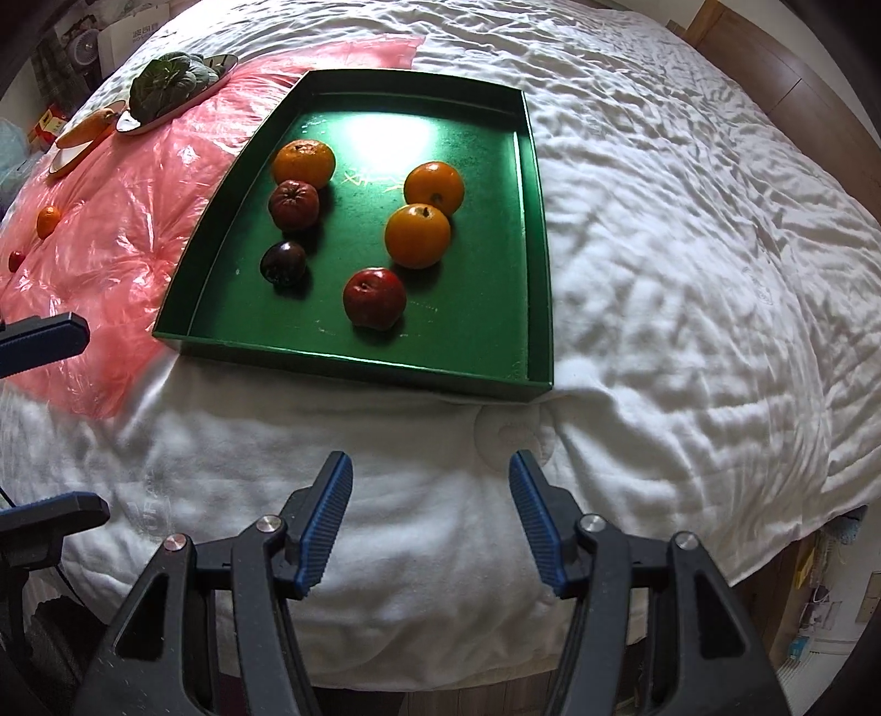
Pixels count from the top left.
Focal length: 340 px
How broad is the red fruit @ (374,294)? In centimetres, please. 3.3 cm.
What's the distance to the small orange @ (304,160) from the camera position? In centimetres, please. 18.1 cm.
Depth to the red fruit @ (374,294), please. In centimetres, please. 16.1 cm.
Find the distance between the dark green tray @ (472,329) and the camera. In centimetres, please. 19.4 cm.
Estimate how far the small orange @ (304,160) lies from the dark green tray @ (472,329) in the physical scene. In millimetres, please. 157 mm.
